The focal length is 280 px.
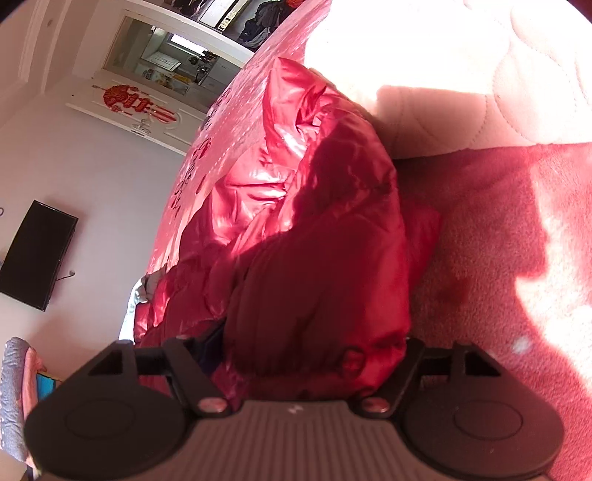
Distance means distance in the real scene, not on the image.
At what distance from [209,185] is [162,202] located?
1774 millimetres

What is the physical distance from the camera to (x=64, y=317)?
1.18 m

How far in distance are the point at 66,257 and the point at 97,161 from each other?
2.941ft

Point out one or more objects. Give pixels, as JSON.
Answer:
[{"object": "wall television", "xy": [33, 255]}, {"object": "pale quilted headboard", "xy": [480, 74]}]

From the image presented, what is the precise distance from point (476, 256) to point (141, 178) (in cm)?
241.3

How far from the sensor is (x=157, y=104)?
2246 mm

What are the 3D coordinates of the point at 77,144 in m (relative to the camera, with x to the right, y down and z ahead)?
(-1.830, -0.964, 1.619)

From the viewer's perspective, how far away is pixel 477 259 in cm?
10.7

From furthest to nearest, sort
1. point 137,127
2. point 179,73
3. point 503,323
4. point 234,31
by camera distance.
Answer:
point 179,73 → point 137,127 → point 234,31 → point 503,323

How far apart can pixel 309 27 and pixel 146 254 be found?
1773 millimetres

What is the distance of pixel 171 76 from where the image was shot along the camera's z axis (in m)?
3.74

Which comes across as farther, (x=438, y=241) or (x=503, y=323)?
(x=438, y=241)

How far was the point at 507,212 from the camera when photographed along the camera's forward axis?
99mm

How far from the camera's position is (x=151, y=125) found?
2136 mm

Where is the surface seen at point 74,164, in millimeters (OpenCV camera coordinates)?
(-1749, -746, 1552)

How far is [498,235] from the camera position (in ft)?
0.33

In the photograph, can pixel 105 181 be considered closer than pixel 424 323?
No

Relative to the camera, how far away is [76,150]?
1596 mm
